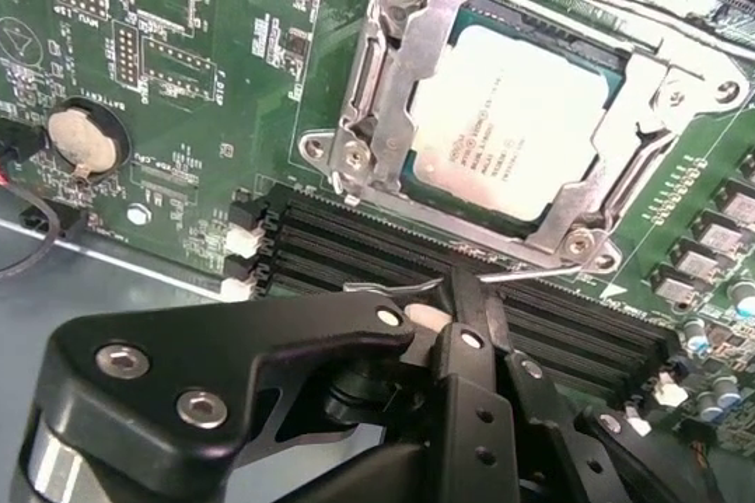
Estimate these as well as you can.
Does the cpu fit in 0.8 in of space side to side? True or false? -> false
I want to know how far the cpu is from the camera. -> Looks like 5.6 in.
